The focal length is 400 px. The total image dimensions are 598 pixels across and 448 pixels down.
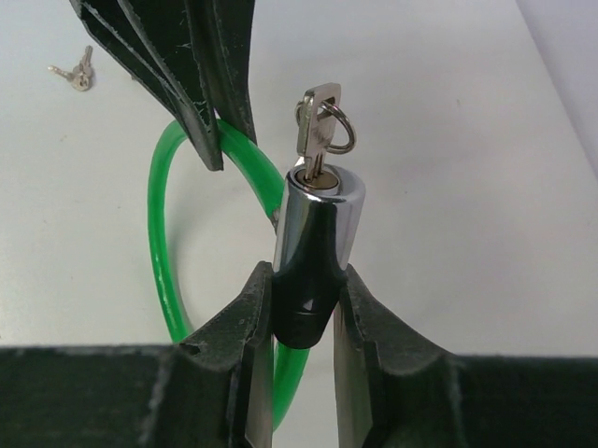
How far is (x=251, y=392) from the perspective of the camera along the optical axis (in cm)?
7.6

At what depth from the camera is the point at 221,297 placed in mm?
338

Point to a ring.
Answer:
(341,126)

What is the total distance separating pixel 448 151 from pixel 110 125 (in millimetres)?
345

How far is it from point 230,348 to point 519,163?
502mm

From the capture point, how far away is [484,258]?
428mm

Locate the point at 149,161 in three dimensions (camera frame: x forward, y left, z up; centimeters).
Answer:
(34.9, 12.8, 5.3)

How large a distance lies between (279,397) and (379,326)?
0.223 feet

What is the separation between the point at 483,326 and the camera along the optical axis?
407 mm

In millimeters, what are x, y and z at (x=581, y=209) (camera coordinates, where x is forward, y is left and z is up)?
(491, -356, 18)

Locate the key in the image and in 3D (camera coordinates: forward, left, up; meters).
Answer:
(317, 121), at (0.092, -0.004, 0.023)

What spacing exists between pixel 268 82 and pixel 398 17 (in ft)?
0.656

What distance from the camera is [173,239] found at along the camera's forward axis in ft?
1.113

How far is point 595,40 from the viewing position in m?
0.484

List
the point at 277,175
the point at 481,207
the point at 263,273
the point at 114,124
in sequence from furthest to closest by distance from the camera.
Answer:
1. the point at 481,207
2. the point at 114,124
3. the point at 277,175
4. the point at 263,273

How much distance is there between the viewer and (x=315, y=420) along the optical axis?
33.5 cm

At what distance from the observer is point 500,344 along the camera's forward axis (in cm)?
40.7

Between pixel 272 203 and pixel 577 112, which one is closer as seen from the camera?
pixel 272 203

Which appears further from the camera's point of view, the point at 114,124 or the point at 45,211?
the point at 114,124
